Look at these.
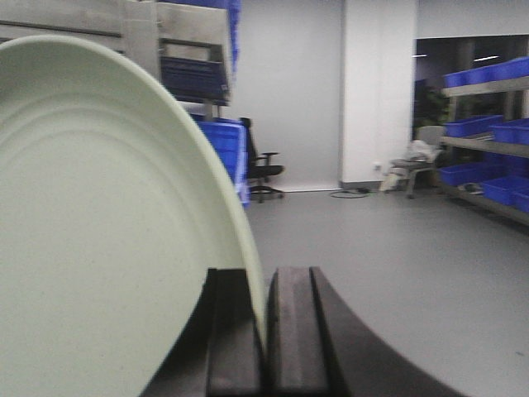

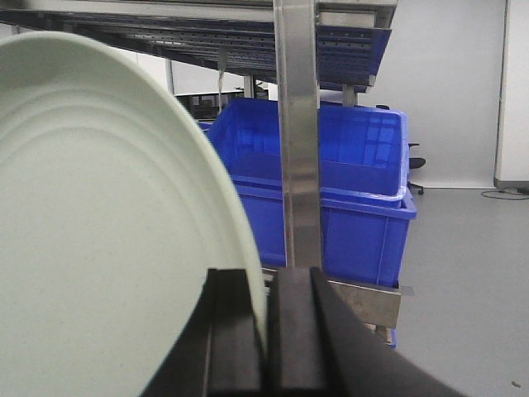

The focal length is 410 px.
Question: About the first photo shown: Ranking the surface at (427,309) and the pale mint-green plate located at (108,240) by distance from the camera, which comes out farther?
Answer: the surface at (427,309)

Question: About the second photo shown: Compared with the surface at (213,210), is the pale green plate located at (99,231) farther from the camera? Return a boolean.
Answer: true

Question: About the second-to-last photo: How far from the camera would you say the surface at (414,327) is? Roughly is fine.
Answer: 1918 mm

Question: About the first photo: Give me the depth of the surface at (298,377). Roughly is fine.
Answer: 75 mm

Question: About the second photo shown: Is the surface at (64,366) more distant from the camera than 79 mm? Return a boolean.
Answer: true

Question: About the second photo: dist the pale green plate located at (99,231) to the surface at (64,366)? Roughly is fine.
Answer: 54 mm

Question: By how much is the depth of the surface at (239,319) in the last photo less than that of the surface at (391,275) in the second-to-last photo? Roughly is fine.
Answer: 2435 mm

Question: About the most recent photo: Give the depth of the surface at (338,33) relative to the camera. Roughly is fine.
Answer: 801 mm

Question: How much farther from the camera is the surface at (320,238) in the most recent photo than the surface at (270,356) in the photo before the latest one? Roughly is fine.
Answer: 595 mm

